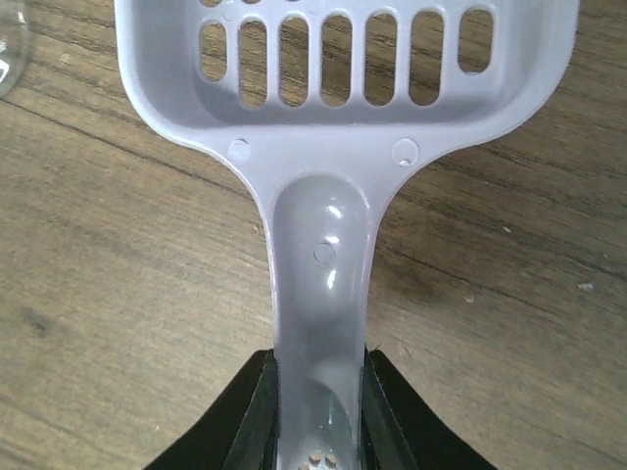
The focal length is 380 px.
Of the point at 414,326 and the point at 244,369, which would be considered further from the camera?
the point at 414,326

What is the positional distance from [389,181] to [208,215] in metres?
0.096

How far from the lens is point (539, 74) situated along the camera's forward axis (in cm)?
7.2

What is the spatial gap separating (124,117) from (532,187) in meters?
0.156

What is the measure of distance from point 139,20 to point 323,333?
0.079m

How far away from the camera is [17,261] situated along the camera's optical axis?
0.172m

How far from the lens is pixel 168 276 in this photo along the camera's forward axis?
0.521ft

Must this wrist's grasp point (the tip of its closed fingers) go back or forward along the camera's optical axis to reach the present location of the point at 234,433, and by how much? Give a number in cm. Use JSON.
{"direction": "back", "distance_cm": 3.8}

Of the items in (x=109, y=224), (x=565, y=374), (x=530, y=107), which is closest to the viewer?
(x=530, y=107)

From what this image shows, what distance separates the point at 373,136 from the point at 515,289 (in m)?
0.095

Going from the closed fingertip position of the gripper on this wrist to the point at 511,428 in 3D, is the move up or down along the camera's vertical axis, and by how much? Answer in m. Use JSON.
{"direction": "down", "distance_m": 0.038}

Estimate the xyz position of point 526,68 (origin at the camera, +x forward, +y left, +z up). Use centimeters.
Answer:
(7.7, -4.4, 3.4)

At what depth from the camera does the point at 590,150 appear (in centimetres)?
12.5

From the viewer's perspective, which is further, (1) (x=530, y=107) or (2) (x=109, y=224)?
(2) (x=109, y=224)

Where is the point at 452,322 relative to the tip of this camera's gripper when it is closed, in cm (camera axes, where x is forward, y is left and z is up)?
(4.5, -5.0, 0.2)

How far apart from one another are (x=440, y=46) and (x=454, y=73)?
0.047 meters

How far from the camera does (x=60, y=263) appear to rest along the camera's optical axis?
168 millimetres

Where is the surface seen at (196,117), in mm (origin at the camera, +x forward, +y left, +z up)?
(90, 27, 28)

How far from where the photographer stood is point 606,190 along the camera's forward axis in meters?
0.126

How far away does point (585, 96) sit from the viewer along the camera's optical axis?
0.123 metres

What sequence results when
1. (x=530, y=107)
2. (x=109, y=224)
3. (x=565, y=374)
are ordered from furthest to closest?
(x=109, y=224), (x=565, y=374), (x=530, y=107)

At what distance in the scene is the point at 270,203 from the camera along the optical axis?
0.079 meters

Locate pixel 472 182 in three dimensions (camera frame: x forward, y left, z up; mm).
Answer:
(133, -56, 18)

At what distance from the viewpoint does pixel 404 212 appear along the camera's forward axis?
5.45 inches

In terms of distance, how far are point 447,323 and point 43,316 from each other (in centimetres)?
17.6

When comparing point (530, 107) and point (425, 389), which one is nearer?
point (530, 107)

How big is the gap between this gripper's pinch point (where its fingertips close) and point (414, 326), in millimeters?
61
